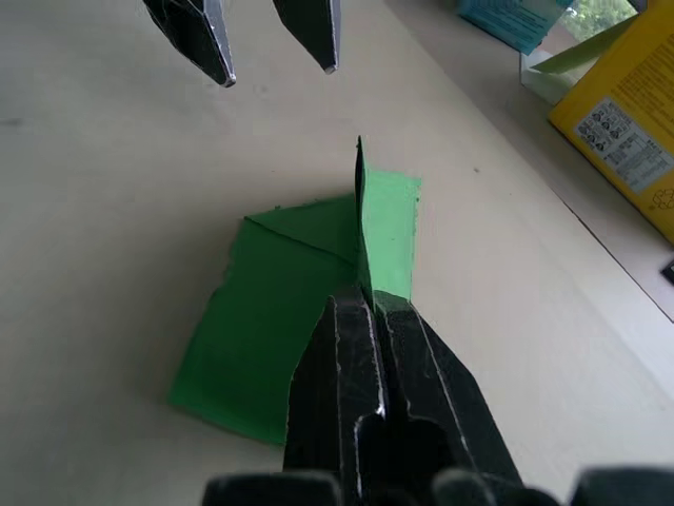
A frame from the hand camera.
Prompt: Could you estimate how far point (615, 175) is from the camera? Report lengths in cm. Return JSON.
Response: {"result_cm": 30.6}

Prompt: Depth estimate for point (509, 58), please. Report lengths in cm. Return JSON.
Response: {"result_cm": 40.4}

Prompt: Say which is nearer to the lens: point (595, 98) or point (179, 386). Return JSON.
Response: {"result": "point (179, 386)"}

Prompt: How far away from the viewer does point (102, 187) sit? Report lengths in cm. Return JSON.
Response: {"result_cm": 14.0}

